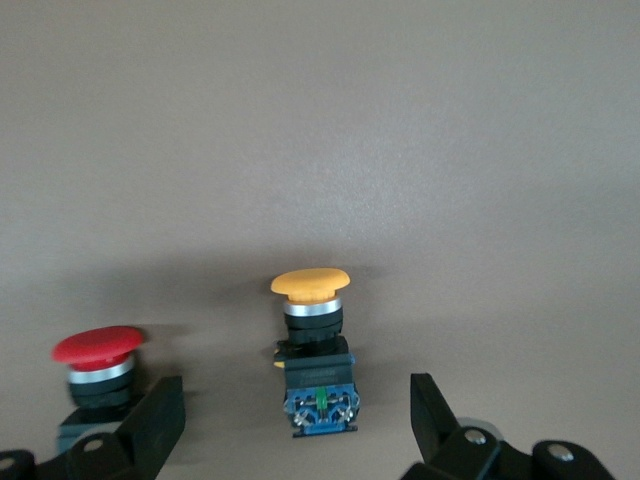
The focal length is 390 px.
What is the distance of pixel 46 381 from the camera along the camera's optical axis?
0.206 metres

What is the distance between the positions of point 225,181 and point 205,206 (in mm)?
17

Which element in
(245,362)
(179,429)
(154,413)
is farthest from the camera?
(245,362)

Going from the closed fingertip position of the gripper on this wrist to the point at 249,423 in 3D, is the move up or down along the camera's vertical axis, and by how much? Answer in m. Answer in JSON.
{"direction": "down", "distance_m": 0.041}

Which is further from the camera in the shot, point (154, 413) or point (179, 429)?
point (179, 429)

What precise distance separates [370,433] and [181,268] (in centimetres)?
13.9

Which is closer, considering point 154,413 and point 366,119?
point 154,413

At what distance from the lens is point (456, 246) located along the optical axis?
21.5 cm

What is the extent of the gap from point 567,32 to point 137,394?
1.004ft

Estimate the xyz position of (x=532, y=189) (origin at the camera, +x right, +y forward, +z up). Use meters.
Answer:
(0.118, 0.216, 0.029)

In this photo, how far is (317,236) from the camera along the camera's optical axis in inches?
8.31

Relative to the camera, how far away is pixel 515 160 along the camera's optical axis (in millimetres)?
215

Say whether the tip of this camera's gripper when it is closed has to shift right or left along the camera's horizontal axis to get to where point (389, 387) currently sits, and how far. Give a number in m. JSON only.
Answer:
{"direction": "right", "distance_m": 0.048}

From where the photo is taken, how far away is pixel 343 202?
0.211 meters

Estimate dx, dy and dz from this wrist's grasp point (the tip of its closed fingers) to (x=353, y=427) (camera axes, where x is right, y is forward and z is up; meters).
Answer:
(0.026, 0.029, -0.033)

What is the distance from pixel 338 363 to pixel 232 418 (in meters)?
0.071

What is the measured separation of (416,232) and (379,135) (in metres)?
0.057

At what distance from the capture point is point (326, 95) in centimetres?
20.8

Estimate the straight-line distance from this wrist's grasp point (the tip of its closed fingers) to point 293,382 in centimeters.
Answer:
2.9

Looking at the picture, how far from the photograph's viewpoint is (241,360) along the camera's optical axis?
21.2 cm

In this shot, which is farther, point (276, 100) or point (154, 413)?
point (276, 100)

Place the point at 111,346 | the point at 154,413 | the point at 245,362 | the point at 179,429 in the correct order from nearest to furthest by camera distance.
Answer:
the point at 154,413, the point at 179,429, the point at 111,346, the point at 245,362

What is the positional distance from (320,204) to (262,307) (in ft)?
0.211

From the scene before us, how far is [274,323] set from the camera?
0.212 m

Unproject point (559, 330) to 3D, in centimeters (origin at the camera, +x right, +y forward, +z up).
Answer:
(13.6, 21.9, -5.1)

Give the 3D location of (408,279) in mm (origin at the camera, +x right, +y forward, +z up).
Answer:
(48, 214, -21)

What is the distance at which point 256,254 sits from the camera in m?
0.210
